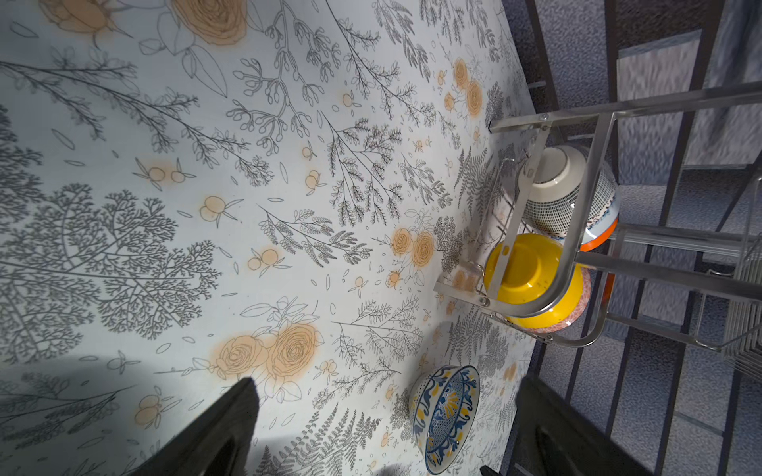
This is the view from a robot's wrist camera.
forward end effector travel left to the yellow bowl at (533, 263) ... 18.8cm
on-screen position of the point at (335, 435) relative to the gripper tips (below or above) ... Below
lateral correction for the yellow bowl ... Right 16.3cm
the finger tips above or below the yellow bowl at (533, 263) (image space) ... Below
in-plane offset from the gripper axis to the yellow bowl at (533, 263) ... Right 16.3cm and down 7.0cm
